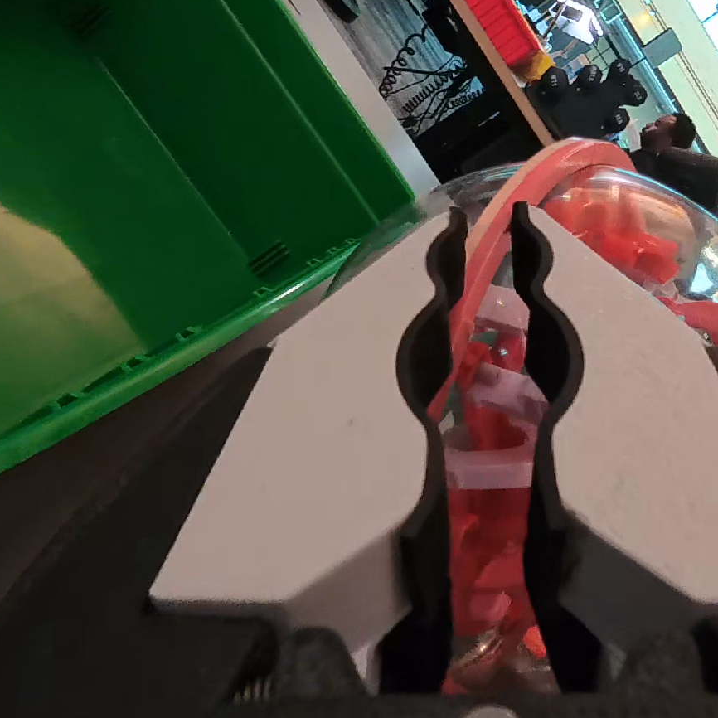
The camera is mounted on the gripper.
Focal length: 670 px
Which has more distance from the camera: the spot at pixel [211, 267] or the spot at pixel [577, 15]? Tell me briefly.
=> It would be the spot at pixel [577, 15].
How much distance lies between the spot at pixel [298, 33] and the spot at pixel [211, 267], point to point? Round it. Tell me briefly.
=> Estimated: 5 in.
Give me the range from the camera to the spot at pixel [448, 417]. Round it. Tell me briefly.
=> Depth: 6 in.
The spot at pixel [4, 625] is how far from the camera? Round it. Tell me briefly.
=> Around 3 in.
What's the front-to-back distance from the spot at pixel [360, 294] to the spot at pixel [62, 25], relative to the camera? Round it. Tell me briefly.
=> About 10 in further away.
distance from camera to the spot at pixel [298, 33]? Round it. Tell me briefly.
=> Close to 14 in.
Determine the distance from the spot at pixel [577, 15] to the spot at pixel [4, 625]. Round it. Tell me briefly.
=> Roughly 151 in.
